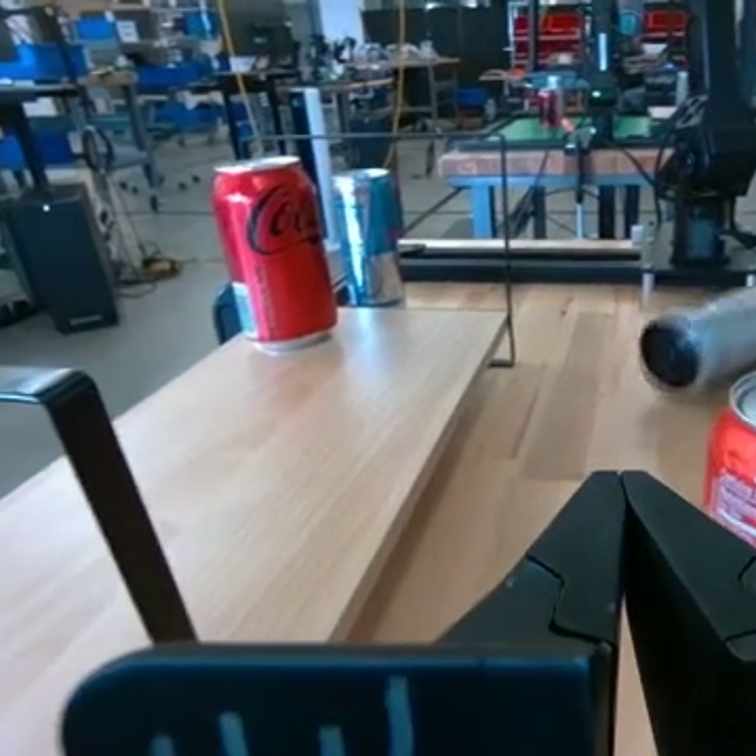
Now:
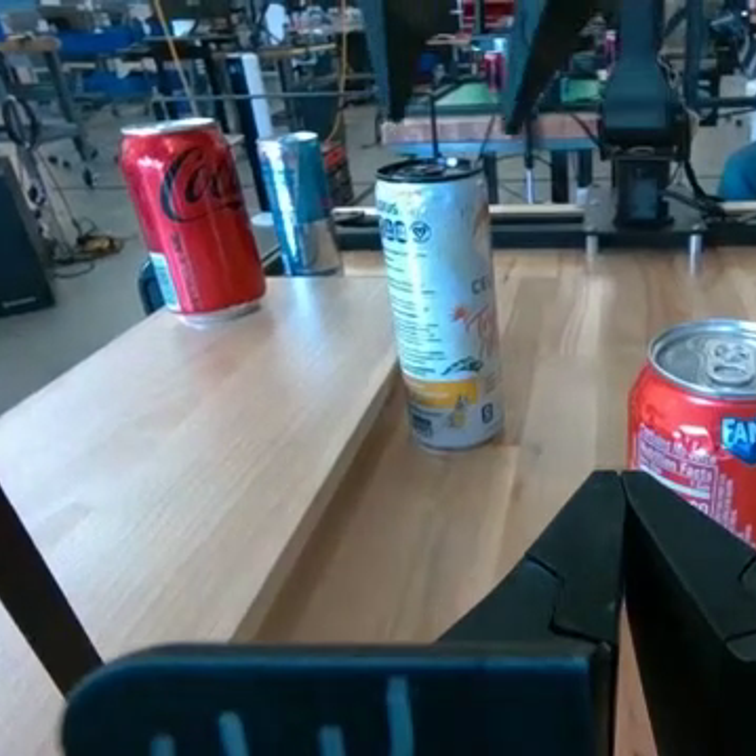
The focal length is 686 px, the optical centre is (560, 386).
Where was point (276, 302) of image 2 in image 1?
[345, 331]
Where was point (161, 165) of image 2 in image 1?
[249, 201]
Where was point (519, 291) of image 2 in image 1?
[577, 326]
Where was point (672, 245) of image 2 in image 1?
[728, 284]
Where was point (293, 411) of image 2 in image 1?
[367, 440]
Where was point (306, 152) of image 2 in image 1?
[377, 188]
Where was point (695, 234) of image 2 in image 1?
[752, 274]
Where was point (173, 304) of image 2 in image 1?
[251, 331]
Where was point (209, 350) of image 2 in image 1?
[284, 376]
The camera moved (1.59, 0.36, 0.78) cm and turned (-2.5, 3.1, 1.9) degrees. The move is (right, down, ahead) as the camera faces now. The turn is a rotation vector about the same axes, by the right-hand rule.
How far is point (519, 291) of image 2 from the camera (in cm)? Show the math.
Same point in image 1: (577, 326)
Lens distortion: small
Corrected for the turn = (577, 326) rotated by (2.5, -3.1, -1.9) degrees = (537, 296)
Shift in x = 537 − 519 = 18 px
Pixels from centre = 537 − 560 = -23 px
Depth = (focal length × move right − pixels from centre × move ahead) / shift = (686 × 1.59 − (-23) × 0.78) / 18 = (1090.74 − (-17.94)) / 18 = 1108.68 / 18 = 61.6 cm
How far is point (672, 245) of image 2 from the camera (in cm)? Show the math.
Same point in image 1: (728, 284)
Lens distortion: small
Corrected for the turn = (728, 284) rotated by (2.5, -3.1, -1.9) degrees = (686, 250)
Shift in x = 686 − 672 = 14 px
Pixels from centre = 686 − 560 = 126 px
Depth = (focal length × move right − pixels from centre × move ahead) / shift = (686 × 1.59 − 126 × 0.78) / 14 = (1090.74 − 98.28) / 14 = 992.46 / 14 = 70.9 cm
